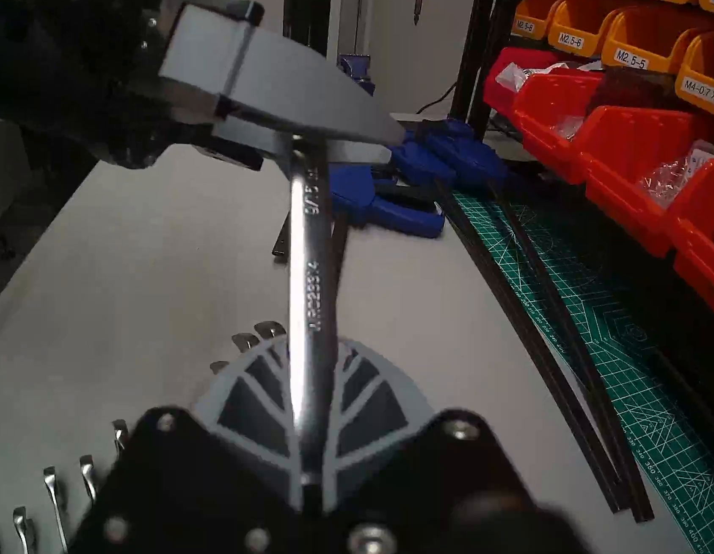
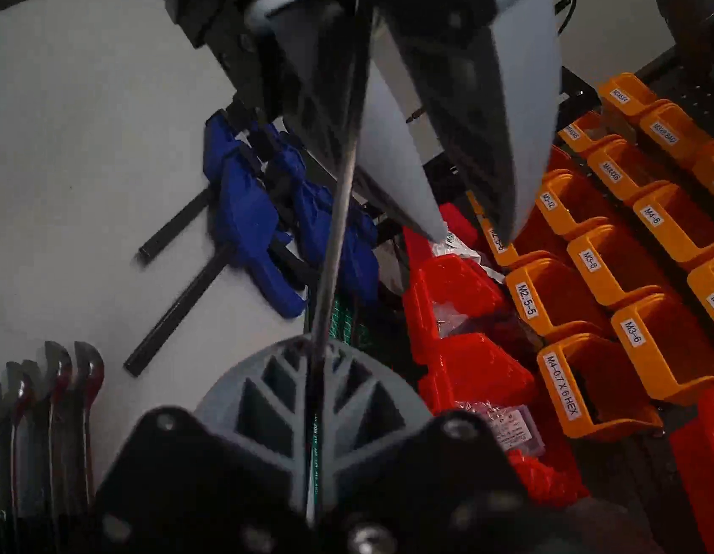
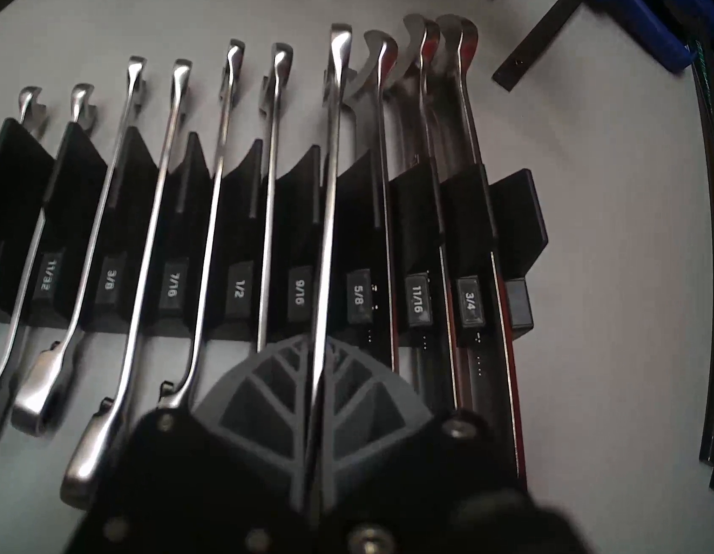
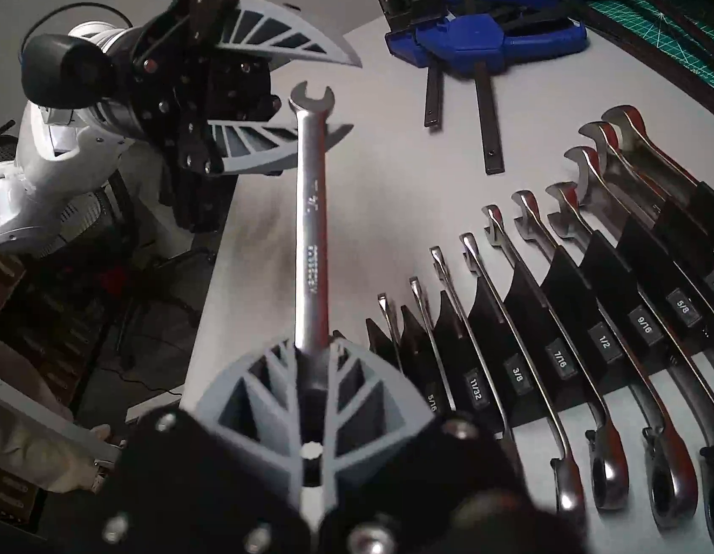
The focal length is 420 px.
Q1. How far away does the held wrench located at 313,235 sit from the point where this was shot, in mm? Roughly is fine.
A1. Roughly 126 millimeters.

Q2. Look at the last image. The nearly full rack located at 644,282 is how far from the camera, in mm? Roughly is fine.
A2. Roughly 172 millimeters.

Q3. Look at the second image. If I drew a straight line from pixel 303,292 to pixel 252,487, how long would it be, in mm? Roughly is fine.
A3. Roughly 383 millimeters.

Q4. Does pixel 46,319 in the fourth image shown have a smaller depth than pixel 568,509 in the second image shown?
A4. No.

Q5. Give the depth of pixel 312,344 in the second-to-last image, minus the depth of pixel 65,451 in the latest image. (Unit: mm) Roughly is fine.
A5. -1150 millimeters.

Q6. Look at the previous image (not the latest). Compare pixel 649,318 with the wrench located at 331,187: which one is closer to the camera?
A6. The wrench located at 331,187.

